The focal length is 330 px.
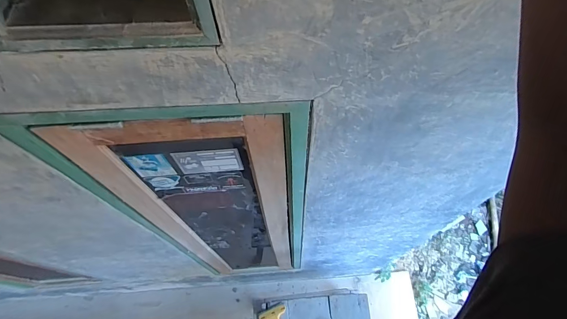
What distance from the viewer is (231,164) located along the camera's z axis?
0.692 m

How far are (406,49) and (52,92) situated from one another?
0.463 metres

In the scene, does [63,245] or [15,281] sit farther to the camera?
[15,281]

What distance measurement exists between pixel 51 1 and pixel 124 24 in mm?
96

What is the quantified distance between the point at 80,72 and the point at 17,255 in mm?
1074

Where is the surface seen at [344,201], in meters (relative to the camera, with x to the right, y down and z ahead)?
(0.171, 0.117, 0.888)

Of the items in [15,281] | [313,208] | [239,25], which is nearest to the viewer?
[239,25]

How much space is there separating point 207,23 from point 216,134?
234 mm

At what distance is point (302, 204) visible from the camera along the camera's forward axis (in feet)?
2.938

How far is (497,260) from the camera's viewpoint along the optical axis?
19.0cm

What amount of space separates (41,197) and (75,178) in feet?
0.485

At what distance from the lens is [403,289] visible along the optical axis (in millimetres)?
1932

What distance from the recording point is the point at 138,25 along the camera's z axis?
0.378m

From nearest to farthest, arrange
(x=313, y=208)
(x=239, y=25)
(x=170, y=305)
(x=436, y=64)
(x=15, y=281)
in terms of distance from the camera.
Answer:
(x=239, y=25) < (x=436, y=64) < (x=313, y=208) < (x=15, y=281) < (x=170, y=305)

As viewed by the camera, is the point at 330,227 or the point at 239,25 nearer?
the point at 239,25

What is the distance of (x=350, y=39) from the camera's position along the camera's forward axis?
398 millimetres

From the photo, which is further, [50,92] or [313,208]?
[313,208]

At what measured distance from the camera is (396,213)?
1.009 meters

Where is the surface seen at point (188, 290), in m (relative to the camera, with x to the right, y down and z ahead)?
(-0.586, 0.826, 2.035)

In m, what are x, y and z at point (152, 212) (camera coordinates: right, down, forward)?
(-0.339, 0.139, 0.866)

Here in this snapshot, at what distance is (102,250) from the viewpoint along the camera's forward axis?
1183mm

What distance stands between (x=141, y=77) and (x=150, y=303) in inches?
76.93

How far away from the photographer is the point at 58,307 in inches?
75.56
